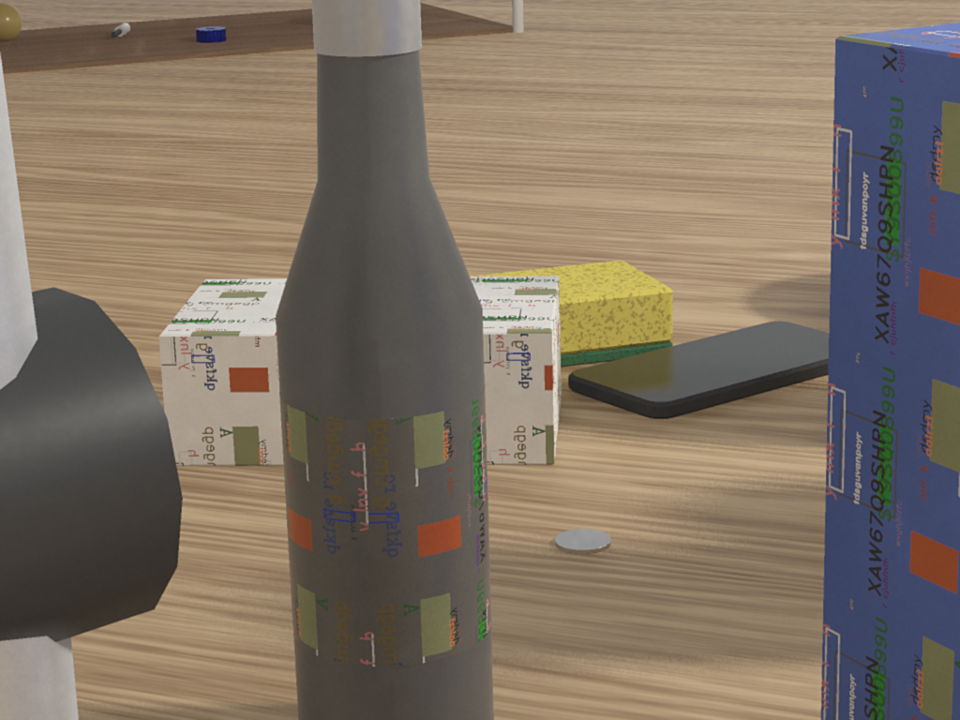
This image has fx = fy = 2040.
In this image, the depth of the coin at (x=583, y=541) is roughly 785 mm.
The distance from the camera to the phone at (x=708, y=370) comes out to 977 mm.
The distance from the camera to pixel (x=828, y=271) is 1192 mm.
